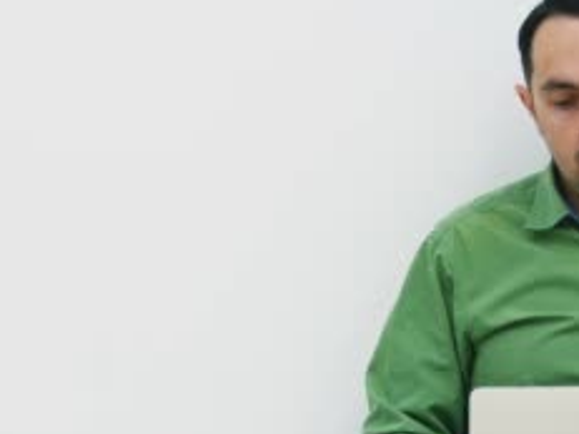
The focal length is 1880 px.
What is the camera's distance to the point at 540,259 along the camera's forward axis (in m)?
2.81

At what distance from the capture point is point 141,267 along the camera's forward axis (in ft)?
10.4

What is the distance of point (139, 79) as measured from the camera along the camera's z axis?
3173mm

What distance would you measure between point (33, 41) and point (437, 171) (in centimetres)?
71

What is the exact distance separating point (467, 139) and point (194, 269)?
0.51m

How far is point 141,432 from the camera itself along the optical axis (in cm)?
313

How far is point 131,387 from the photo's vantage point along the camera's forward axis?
313 cm

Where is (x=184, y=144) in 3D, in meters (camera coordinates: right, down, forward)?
(-0.18, -0.12, 3.17)

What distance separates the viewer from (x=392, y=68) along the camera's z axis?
3.17 meters

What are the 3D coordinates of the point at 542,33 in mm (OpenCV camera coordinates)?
(375, -271, 2793)

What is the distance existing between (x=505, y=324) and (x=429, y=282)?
5.5 inches

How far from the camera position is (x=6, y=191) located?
10.4 ft

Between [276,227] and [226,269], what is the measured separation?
11 centimetres

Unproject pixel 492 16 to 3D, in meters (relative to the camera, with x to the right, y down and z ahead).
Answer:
(0.34, -0.34, 3.18)

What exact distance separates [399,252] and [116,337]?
50cm

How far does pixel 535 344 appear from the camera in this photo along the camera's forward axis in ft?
9.10

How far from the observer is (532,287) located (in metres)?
2.81

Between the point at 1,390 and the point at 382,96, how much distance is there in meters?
0.80
